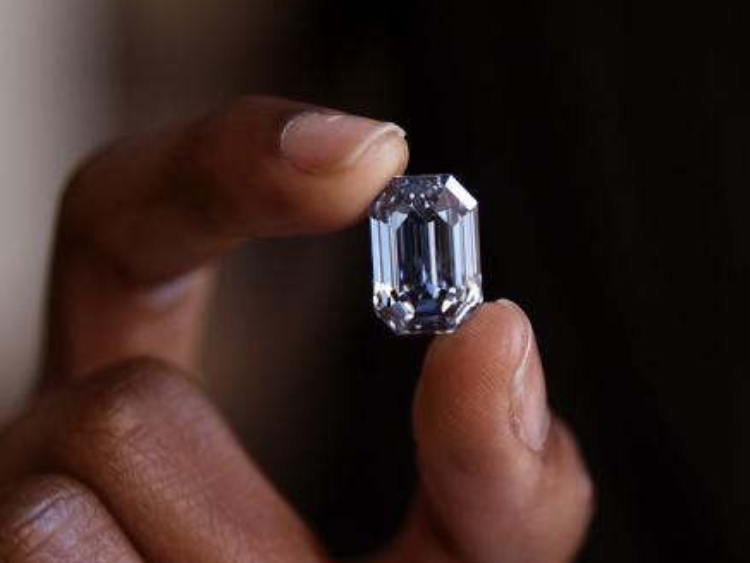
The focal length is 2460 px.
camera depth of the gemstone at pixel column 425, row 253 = 0.27 m
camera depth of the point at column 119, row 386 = 0.29 m
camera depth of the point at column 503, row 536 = 0.29 m
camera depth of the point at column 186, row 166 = 0.29 m
